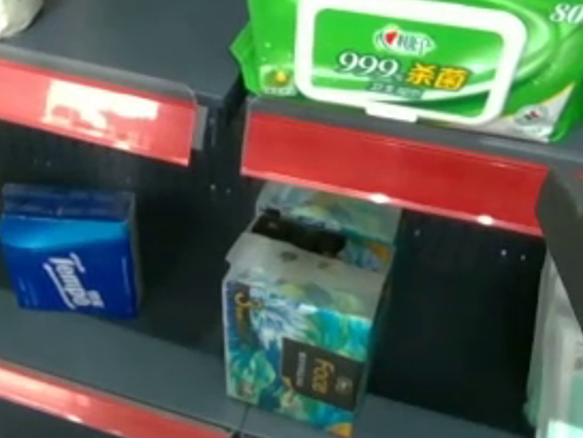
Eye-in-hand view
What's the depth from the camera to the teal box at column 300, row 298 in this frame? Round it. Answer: It's about 0.58 meters away.
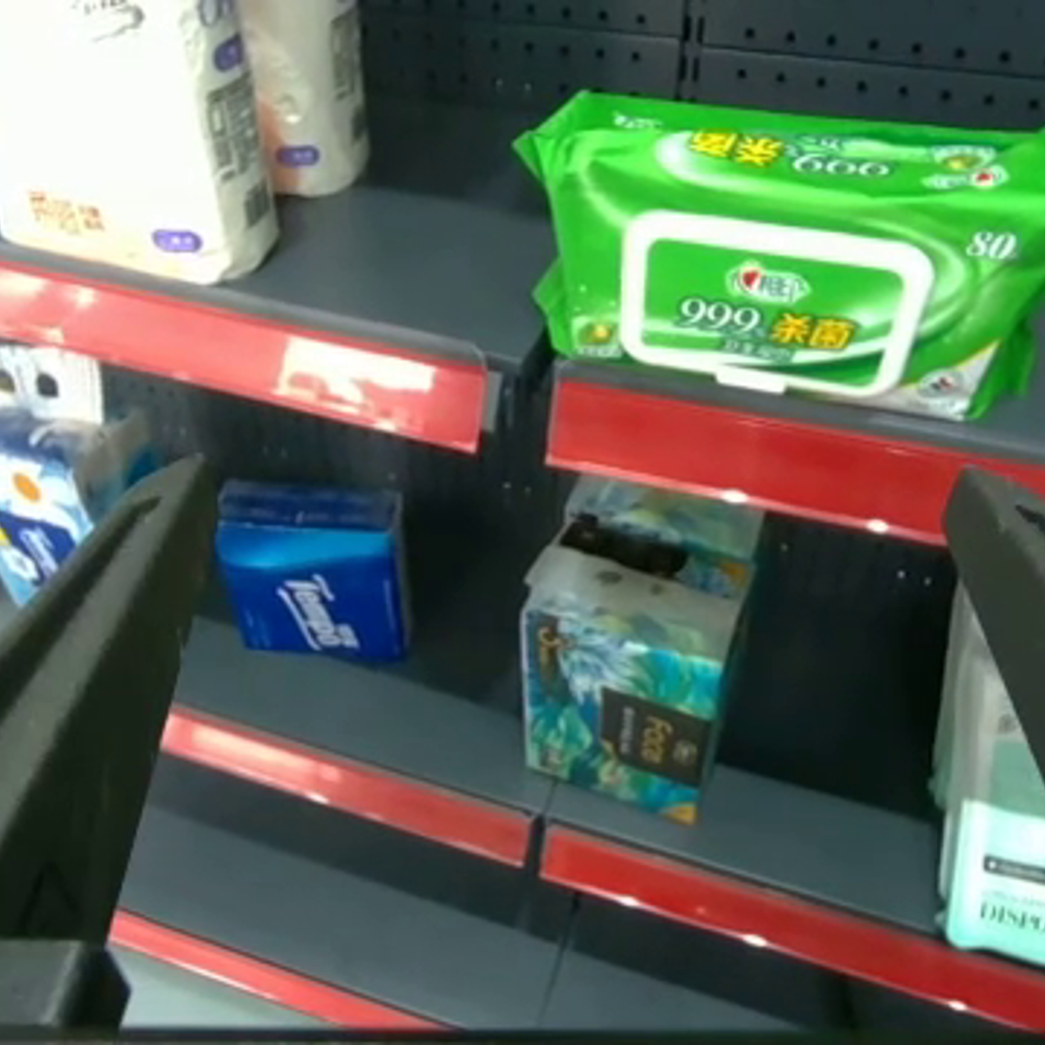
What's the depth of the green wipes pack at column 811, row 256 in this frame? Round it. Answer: It's about 0.35 meters away.
